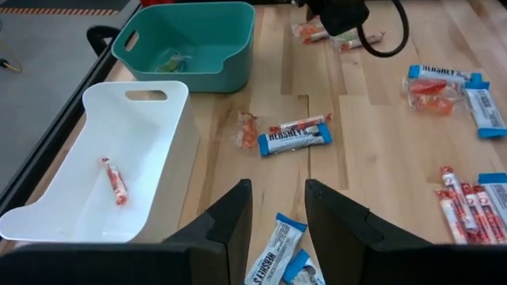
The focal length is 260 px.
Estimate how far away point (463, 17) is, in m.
0.464
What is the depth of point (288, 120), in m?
0.364
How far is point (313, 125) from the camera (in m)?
0.343
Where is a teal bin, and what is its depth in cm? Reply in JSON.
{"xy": [203, 31], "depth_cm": 45.5}
